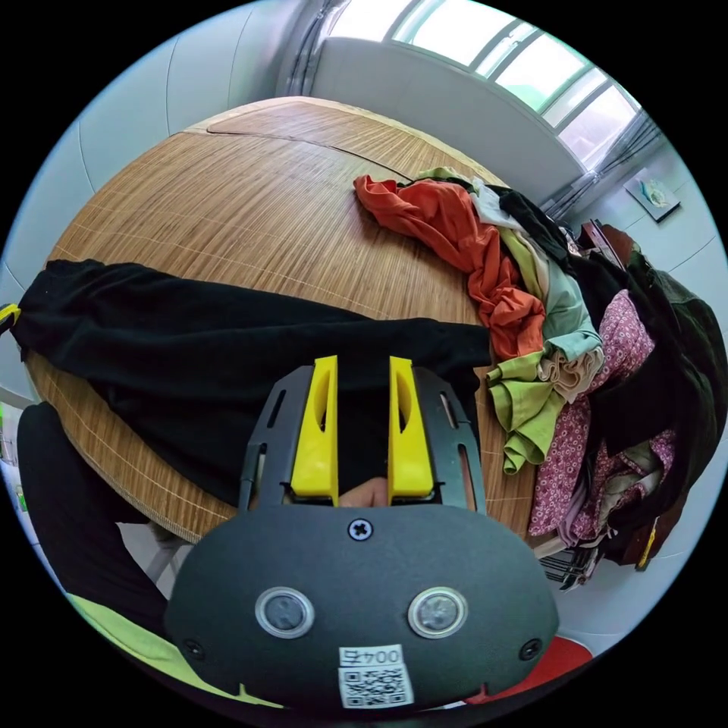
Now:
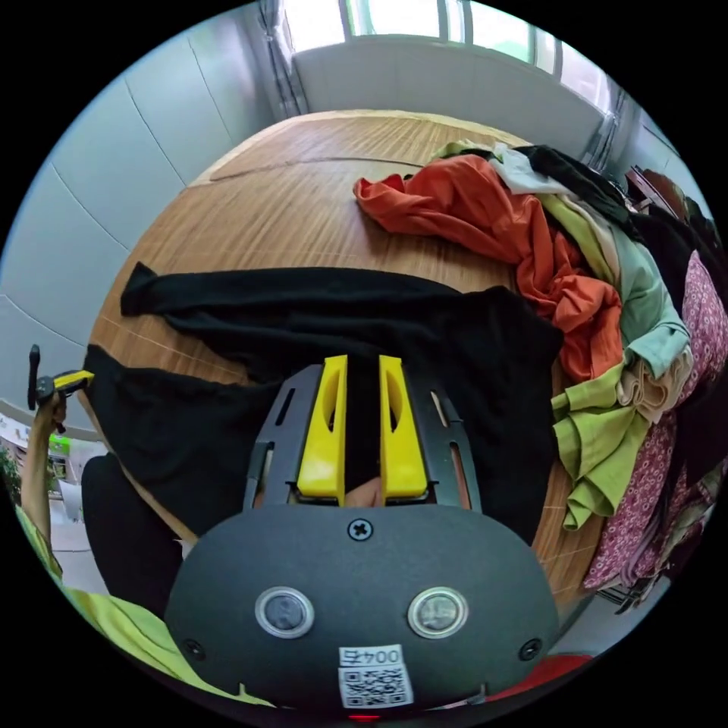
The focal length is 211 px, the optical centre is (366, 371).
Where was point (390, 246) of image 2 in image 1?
[379, 236]
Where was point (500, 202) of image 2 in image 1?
[469, 226]
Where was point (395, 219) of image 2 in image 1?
[388, 216]
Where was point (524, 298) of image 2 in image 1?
[471, 299]
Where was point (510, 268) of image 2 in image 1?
[464, 275]
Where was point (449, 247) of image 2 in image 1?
[422, 249]
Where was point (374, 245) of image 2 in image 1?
[367, 232]
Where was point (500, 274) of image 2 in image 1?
[456, 278]
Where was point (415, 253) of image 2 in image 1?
[397, 247]
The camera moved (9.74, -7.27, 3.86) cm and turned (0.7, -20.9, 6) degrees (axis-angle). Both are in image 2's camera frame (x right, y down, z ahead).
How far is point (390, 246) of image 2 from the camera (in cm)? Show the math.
Same point in image 1: (379, 236)
Lens distortion: too large to triangulate
Depth ~ 34.3 cm
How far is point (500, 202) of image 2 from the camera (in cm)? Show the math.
Same point in image 1: (469, 226)
Lens distortion: too large to triangulate
Depth ~ 25.3 cm
